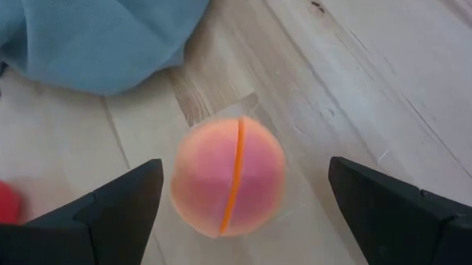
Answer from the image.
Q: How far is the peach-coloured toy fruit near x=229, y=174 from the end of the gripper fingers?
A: 1.2 cm
